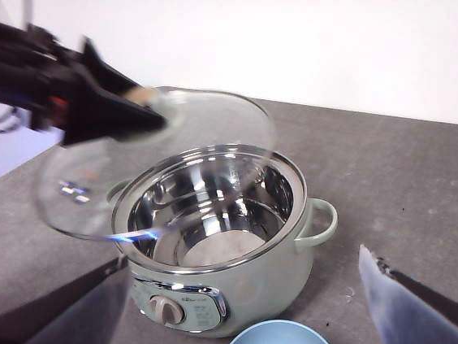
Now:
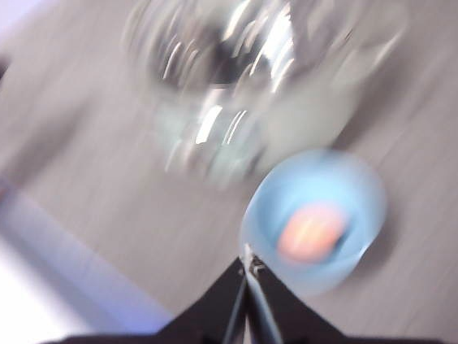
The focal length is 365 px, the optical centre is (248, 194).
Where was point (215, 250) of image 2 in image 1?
out of view
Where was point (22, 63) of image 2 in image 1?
[0, 207]
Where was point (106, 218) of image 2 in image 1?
out of view
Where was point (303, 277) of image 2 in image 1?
out of view
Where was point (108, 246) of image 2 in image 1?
out of view
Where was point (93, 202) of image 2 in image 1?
out of view
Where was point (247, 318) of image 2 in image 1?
on the gripper
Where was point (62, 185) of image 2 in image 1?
hidden
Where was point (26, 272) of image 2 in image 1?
out of view
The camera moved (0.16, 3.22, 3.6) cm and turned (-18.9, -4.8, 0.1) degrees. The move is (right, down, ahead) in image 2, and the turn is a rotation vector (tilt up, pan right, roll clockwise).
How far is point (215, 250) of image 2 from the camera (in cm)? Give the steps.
Same point in image 1: out of view, so can't triangulate
Estimated depth ≈ 40.5 cm
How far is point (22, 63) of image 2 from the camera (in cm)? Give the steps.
Same point in image 1: (0, 207)
Lens distortion: small
Without the rotation = (0, 207) rotated by (18.9, 4.8, -0.1) degrees = (33, 86)
Parallax in y = 86 - 63 = 23 px
Pixels from centre = 86 - 194 = -108 px
Depth = (focal length × move down - pixels from centre × move ahead) / parallax = (365 × 3.22 - (-108) × 3.6) / 23 = (1175.3 - (-388.8)) / 23 = 1564.1 / 23 = 68.0 cm
